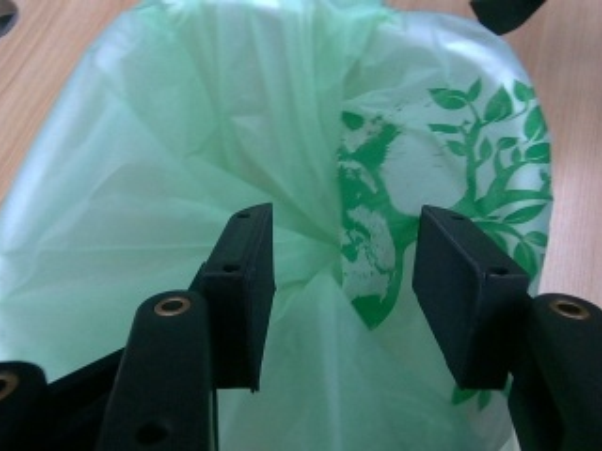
> Which is at less depth: the green bag located at (192, 141) or pixel (491, 309)?
pixel (491, 309)
> Which has the larger distance to the camera, pixel (567, 205) or pixel (166, 322)?
pixel (567, 205)
> How big is the depth gap between pixel (559, 145) and pixel (121, 373)? (Unit: cm) Just the number.
21.3
> how far away is pixel (249, 98) from the camera in this shot
(Unit: cm) Just the number.
13.2
